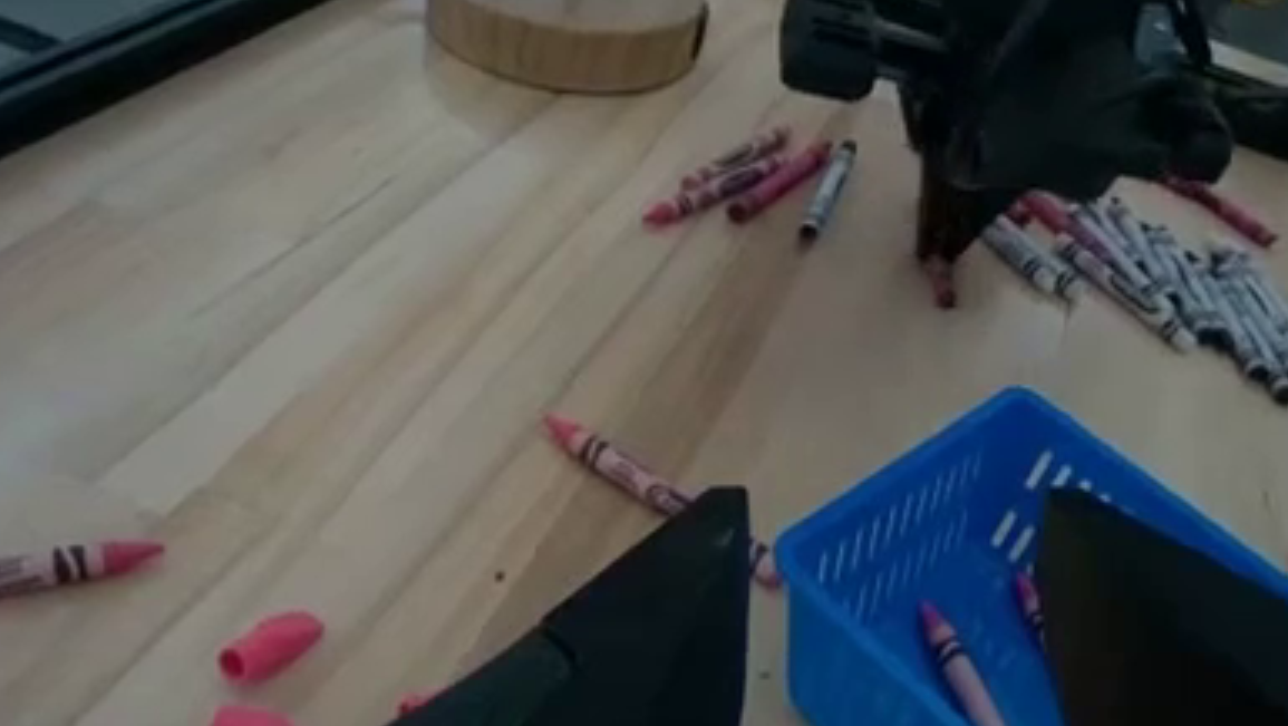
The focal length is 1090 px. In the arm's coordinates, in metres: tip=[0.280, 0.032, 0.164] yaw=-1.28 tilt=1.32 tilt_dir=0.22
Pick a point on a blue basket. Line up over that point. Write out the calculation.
Blue basket: pixel (925, 533)
Where the gripper would land: below the picture
Error right in the picture: about 0.058 m
Error up in the picture: about 0.150 m
Picture right, in the arm's axes = (cos(yaw), sin(yaw)) = (cos(-1.28), sin(-1.28)) = (0.287, -0.958)
Picture up, in the arm's axes = (-sin(yaw), cos(yaw)) = (0.958, 0.287)
Move = error right * picture right + error up * picture up = 0.058 * (0.287, -0.958) + 0.150 * (0.958, 0.287) = (0.160, -0.013) m
Target = tip + move = (0.280, 0.032) + (0.160, -0.013) = (0.440, 0.019) m
Length of the move = sqrt(0.160^2 + (-0.013)^2) = 0.161 m
Lined up to begin with (within 0.02 m)? 0.161 >= 0.02, so no
